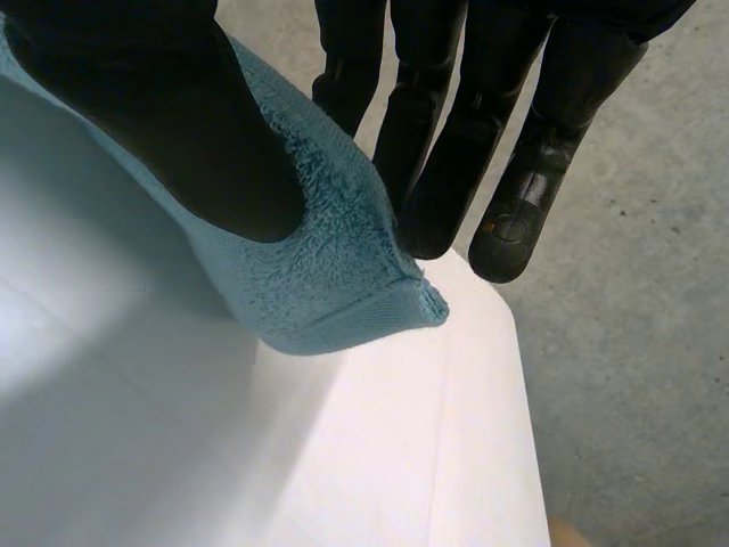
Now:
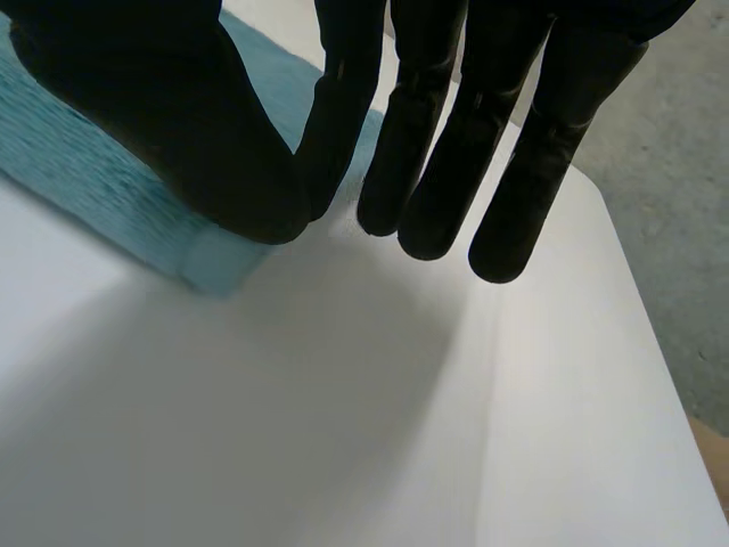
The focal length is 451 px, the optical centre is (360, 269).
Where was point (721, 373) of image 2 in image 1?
[591, 470]
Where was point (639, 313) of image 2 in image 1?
[531, 464]
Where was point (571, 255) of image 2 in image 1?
[485, 412]
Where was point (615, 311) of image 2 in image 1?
[514, 468]
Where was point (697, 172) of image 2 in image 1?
[588, 312]
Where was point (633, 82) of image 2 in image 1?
[548, 235]
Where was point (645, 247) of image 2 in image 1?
[543, 363]
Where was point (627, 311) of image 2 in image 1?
[522, 464]
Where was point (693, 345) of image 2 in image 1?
[572, 446]
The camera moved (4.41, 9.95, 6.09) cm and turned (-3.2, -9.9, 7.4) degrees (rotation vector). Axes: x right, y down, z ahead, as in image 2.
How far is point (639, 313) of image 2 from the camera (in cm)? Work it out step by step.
In image 1: (531, 464)
Lens distortion: small
Corrected for the turn = (531, 464) rotated by (3.2, 9.9, -7.4) degrees = (647, 421)
Shift in y = 421 - 313 = 108 px
Pixels from centre = 421 - 269 = 152 px
Depth = (focal length * move down - pixels from centre * move ahead) / shift = (451 * 9.95 - 152 * 6.09) / 108 = (4487.45 - 925.68) / 108 = 3561.77 / 108 = 33.0 cm
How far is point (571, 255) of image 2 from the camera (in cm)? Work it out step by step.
In image 1: (485, 412)
Lens distortion: small
Corrected for the turn = (485, 412) rotated by (3.2, 9.9, -7.4) degrees = (588, 370)
Shift in y = 370 - 255 = 115 px
Pixels from centre = 370 - 269 = 101 px
Depth = (focal length * move down - pixels from centre * move ahead) / shift = (451 * 9.95 - 101 * 6.09) / 115 = (4487.45 - 615.09) / 115 = 3872.36 / 115 = 33.7 cm
